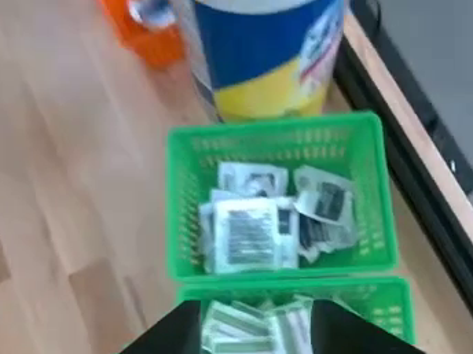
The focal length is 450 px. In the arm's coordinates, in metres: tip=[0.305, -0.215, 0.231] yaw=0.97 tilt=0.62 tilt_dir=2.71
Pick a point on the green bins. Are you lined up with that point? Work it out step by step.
Green bins: at (377, 146)
Spot straight below the gripper: (271, 336)
Offset right in the picture ≈ 0.076 m
Offset up in the picture ≈ 0.127 m
Picture right, in the arm's axes = (cos(yaw), sin(yaw)) = (cos(0.97), sin(0.97)) = (0.565, 0.825)
Picture up, in the arm's axes = (-sin(yaw), cos(yaw)) = (-0.825, 0.565)
Move = offset right * picture right + offset up * picture up = 0.076 * (0.565, 0.825) + 0.127 * (-0.825, 0.565) = (-0.062, 0.134) m
New position = tip + move = (0.305, -0.215) + (-0.062, 0.134) = (0.243, -0.081) m
Distance to move = sqrt((-0.062)^2 + 0.134^2) = 0.148 m
Lined up (within 0.02 m)? 0.148 >= 0.02, so no
